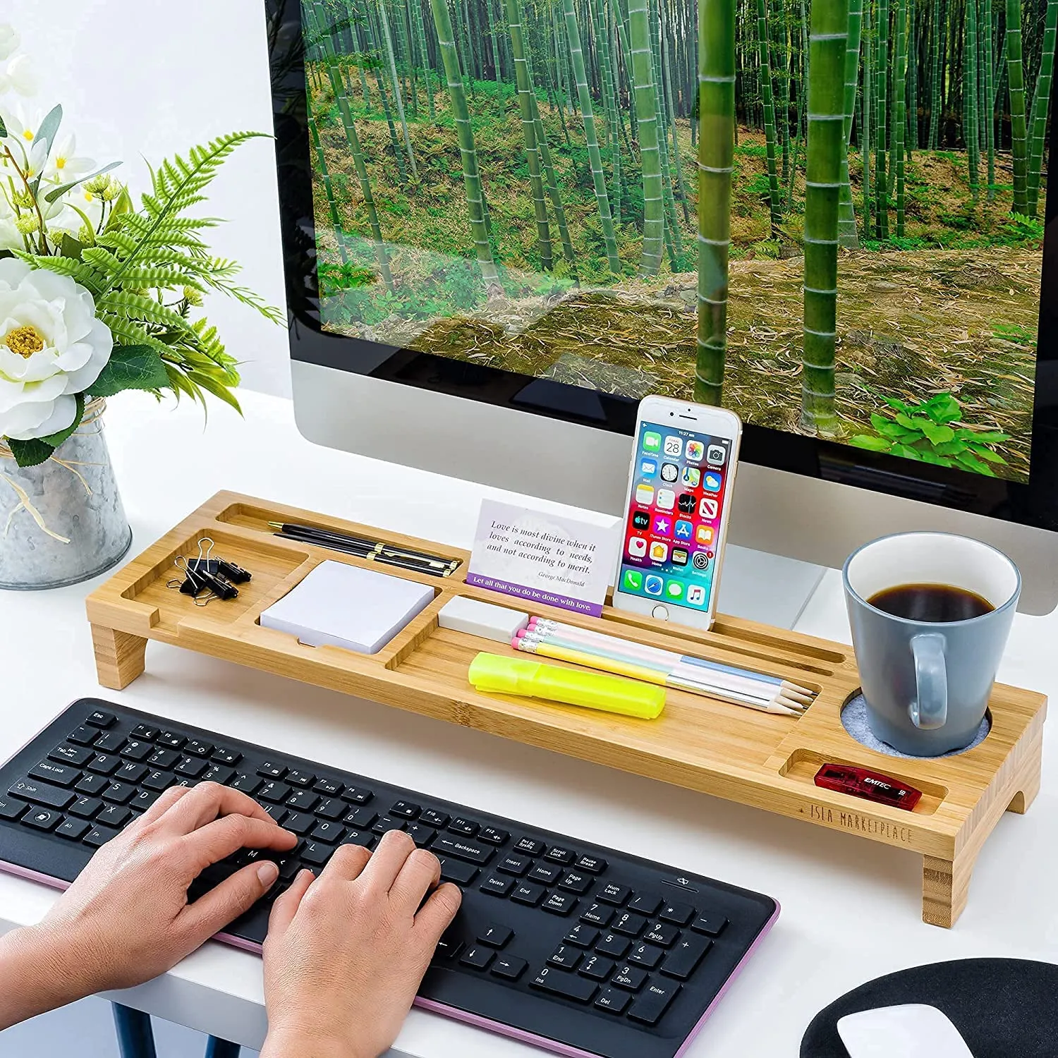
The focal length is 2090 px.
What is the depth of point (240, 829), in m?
1.080
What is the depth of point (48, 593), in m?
1.352
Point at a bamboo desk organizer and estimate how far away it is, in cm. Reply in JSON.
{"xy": [592, 736], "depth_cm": 112.2}
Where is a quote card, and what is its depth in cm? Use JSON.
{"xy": [543, 558], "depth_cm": 122.7}
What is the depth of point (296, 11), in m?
1.254
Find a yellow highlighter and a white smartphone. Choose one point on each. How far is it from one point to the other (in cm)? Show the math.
Yellow highlighter: at (565, 685), depth ≈ 114.8 cm
White smartphone: at (677, 511), depth ≈ 120.8 cm
Difference across the image ≈ 11.6 cm
Depth difference = 120.8 − 114.8 = 6.0 cm
Distance = √(difference across the image² + depth difference²) = √(11.6² + 6.0²) = 13.1 cm
